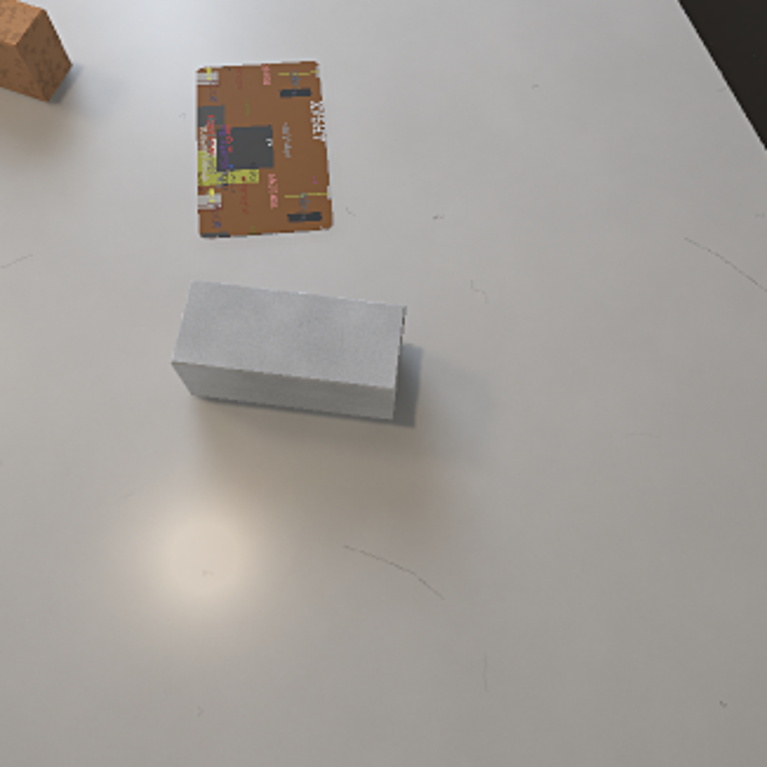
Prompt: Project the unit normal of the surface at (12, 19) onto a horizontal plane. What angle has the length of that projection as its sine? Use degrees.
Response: 0 deg

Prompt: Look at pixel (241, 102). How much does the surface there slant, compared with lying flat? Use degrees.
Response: 0 deg

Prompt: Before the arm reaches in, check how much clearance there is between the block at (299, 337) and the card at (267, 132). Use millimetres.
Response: 35 mm

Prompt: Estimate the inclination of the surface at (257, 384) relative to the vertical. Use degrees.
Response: 1 deg

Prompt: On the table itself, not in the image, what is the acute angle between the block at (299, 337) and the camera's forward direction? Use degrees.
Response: 87 deg

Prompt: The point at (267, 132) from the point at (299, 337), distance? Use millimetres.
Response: 115 mm

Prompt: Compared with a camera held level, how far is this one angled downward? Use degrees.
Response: 71 deg

